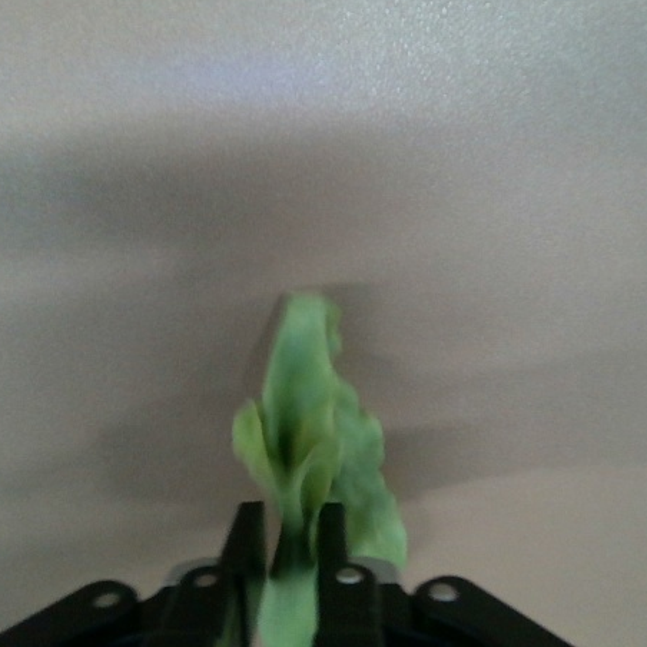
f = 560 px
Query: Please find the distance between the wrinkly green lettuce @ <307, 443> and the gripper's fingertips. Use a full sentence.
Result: From the end effector fingertips to the wrinkly green lettuce @ <307, 443> it is 4.3 cm.
